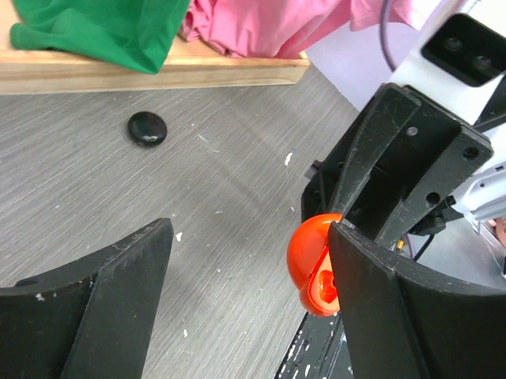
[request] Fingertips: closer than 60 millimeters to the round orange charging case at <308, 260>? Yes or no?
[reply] yes
